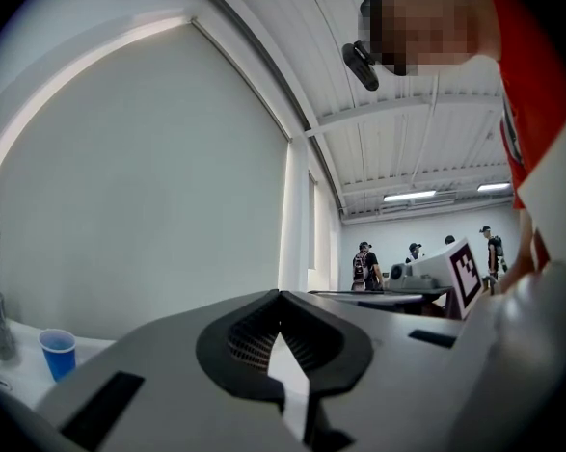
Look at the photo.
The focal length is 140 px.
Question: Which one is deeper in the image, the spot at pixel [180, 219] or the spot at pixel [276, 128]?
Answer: The spot at pixel [276, 128].

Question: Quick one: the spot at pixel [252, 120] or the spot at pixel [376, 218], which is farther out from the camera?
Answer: The spot at pixel [376, 218].

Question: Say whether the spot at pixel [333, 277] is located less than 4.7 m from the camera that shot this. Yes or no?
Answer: Yes.

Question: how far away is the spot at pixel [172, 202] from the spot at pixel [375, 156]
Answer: 2.86 m.

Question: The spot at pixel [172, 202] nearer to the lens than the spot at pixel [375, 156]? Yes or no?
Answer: Yes.

